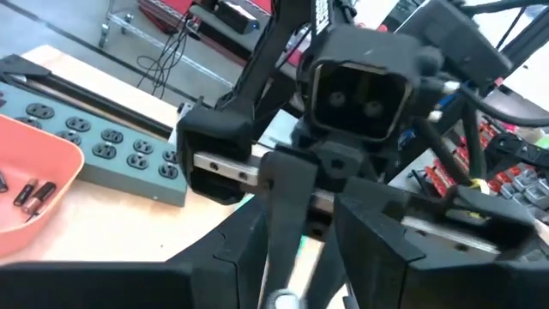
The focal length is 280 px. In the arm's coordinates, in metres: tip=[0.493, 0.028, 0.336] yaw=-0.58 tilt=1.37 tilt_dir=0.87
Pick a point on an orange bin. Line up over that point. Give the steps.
Orange bin: pixel (40, 157)
Going straight down, the gripper lands at: (276, 234)
Gap right in the picture ≈ -0.216 m
Gap up in the picture ≈ 0.229 m
Picture right, in the arm's axes = (cos(yaw), sin(yaw)) = (cos(-0.58), sin(-0.58)) = (0.836, -0.548)
Picture up, in the arm's axes = (-sin(yaw), cos(yaw)) = (0.548, 0.836)
Move = gap right · picture right + gap up · picture up = -0.216 · (0.836, -0.548) + 0.229 · (0.548, 0.836) = (-0.055, 0.310) m
Target = tip + move = (0.493, 0.028) + (-0.055, 0.310) = (0.438, 0.338) m
Length of the move = √((-0.055)² + 0.310²) = 0.315 m
Lined up to begin with (within 0.02 m)? 0.315 ≥ 0.02, so no
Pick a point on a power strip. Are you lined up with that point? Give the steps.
Power strip: pixel (130, 166)
Going straight down, the gripper lands at: (276, 234)
Gap right in the picture ≈ -0.116 m
Gap up in the picture ≈ 0.285 m
Picture right, in the arm's axes = (cos(yaw), sin(yaw)) = (cos(-0.58), sin(-0.58)) = (0.836, -0.548)
Picture up, in the arm's axes = (-sin(yaw), cos(yaw)) = (0.548, 0.836)
Move = gap right · picture right + gap up · picture up = -0.116 · (0.836, -0.548) + 0.285 · (0.548, 0.836) = (0.059, 0.302) m
Target = tip + move = (0.493, 0.028) + (0.059, 0.302) = (0.552, 0.330) m
Length of the move = √(0.059² + 0.302²) = 0.308 m
Lined up (within 0.02 m)? 0.308 ≥ 0.02, so no
